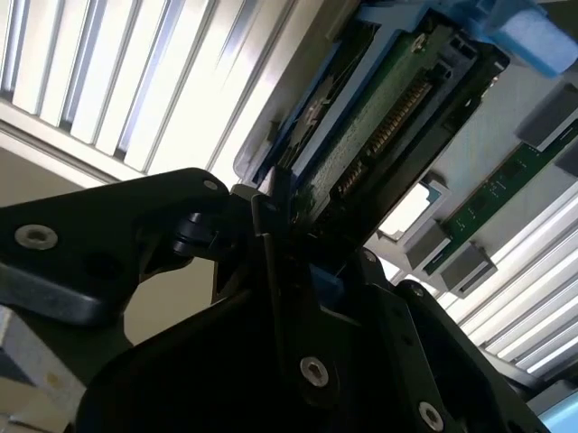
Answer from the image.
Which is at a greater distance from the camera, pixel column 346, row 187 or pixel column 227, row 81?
pixel column 227, row 81
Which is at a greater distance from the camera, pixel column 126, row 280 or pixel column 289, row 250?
pixel column 289, row 250
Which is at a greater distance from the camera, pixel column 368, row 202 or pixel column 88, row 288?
pixel column 368, row 202
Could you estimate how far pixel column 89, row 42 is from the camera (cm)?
22.7
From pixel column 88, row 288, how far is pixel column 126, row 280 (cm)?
0.7
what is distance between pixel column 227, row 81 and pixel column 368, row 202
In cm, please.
16.0
